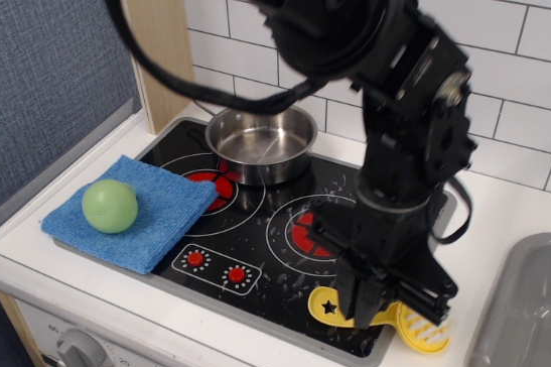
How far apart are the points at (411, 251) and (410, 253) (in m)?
0.002
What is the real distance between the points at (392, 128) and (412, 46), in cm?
6.5
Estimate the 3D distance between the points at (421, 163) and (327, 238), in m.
0.098
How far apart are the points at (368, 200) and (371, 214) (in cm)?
1.9
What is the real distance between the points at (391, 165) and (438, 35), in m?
0.078
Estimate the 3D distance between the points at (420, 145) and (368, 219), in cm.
5.8
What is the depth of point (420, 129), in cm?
30.0
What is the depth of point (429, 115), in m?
0.267
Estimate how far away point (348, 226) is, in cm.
36.4
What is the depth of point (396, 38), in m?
0.228
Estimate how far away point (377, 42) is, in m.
0.199
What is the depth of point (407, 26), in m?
0.229
